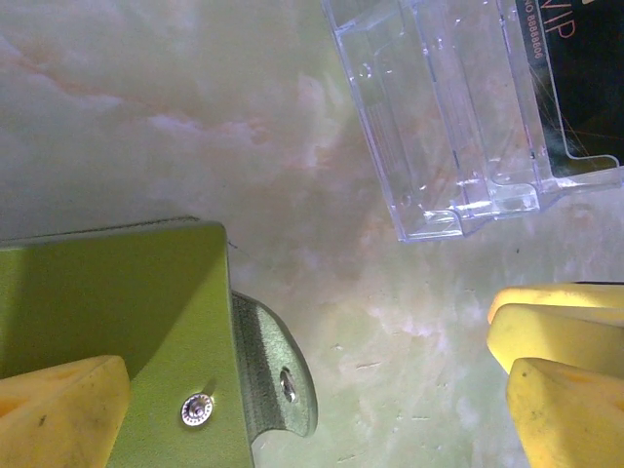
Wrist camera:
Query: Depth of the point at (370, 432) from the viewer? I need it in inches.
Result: Maybe 6.6 in.
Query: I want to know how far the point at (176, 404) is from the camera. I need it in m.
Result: It's roughly 0.102 m from the lens.
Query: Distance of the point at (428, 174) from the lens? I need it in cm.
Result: Estimated at 20.0 cm.
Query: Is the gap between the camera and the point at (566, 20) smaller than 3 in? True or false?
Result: False.
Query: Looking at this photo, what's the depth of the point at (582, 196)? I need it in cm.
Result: It's roughly 33.9 cm from the lens.
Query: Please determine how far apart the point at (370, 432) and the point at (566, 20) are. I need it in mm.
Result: Around 196 mm, point to point.
